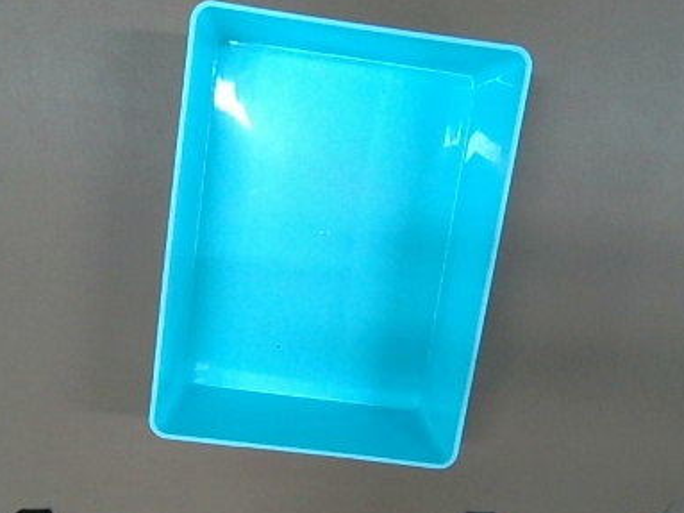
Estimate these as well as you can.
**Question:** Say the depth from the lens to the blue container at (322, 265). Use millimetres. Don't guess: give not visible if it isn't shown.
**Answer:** 613

